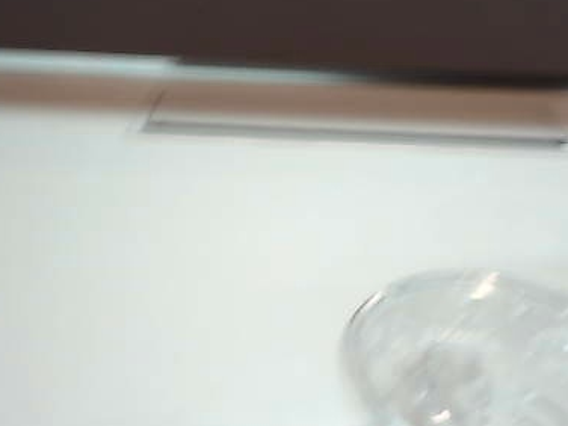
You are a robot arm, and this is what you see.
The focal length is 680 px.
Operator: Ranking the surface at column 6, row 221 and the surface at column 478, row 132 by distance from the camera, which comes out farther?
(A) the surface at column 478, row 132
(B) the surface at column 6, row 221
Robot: (A)
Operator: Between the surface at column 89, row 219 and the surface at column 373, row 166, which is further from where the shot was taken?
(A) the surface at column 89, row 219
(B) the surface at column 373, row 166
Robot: (B)
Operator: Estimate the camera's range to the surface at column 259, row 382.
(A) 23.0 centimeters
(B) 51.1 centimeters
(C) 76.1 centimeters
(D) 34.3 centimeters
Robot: (D)
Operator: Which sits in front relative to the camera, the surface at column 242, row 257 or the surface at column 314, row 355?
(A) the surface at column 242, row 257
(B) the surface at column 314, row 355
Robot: (B)
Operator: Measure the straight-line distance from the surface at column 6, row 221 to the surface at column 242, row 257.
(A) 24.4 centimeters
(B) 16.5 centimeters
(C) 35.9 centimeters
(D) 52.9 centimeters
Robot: (B)
